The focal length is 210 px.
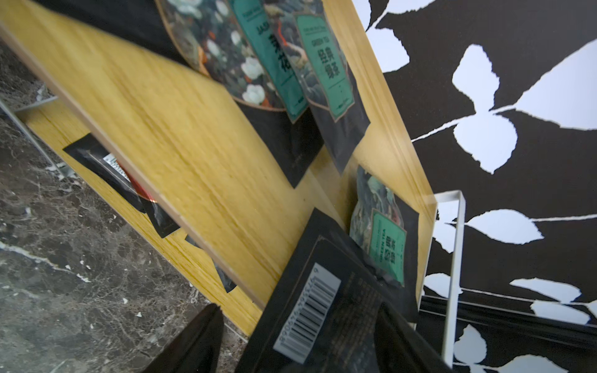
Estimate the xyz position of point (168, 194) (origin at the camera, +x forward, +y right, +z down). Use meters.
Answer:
(0.067, -0.040, 0.001)

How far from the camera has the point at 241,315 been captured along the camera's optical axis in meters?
0.246

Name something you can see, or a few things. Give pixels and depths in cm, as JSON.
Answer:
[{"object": "green-labelled sachet", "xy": [386, 241], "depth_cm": 13.6}, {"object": "barcode sachet", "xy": [335, 284], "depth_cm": 9.6}]

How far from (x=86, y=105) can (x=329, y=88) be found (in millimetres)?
98

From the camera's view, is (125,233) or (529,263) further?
(529,263)

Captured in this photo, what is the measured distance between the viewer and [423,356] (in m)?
0.062

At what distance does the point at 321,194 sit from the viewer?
0.112 meters

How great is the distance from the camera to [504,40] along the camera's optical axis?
0.928ft

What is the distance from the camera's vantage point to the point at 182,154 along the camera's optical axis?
7.1 centimetres

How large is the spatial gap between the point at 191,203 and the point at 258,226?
2.7 centimetres

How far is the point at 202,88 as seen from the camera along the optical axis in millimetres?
78

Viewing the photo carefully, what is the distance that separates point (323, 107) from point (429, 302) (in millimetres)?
747

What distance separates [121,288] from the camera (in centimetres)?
30.3

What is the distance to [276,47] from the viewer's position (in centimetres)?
9.1

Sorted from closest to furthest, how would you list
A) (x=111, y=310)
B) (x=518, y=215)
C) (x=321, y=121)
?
(x=321, y=121), (x=111, y=310), (x=518, y=215)

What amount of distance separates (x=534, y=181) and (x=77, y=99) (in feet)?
1.786

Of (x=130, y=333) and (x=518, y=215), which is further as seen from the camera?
(x=518, y=215)

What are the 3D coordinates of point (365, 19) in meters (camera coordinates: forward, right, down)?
(0.356, 0.120, -0.274)
